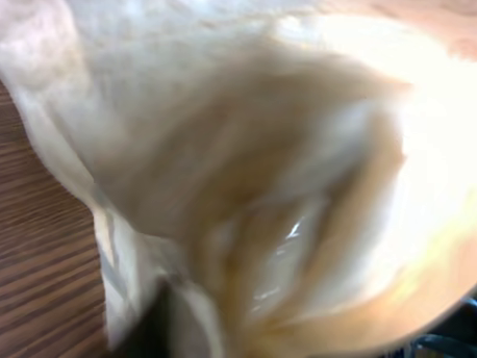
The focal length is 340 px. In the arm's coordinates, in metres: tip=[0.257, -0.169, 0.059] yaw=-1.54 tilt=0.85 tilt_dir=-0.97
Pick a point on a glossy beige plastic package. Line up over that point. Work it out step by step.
Glossy beige plastic package: pixel (306, 163)
Spot straight below the gripper: (113, 244)
Gap right in the image ≈ 0.084 m
Gap up in the image ≈ 0.034 m
Image right, in the arm's axes = (cos(yaw), sin(yaw)) = (cos(-1.54), sin(-1.54)) = (0.031, -1.000)
Image up, in the arm's axes = (-sin(yaw), cos(yaw)) = (1.000, 0.031)
Move = gap right * image right + gap up * image up = 0.084 * (0.031, -1.000) + 0.034 * (1.000, 0.031) = (0.037, -0.083) m
New position = tip + move = (0.257, -0.169) + (0.037, -0.083) = (0.294, -0.252) m
Distance to move = sqrt(0.037^2 + (-0.083)^2) = 0.091 m
Lined up before the move (within 0.02 m)? 0.091 >= 0.02, so no
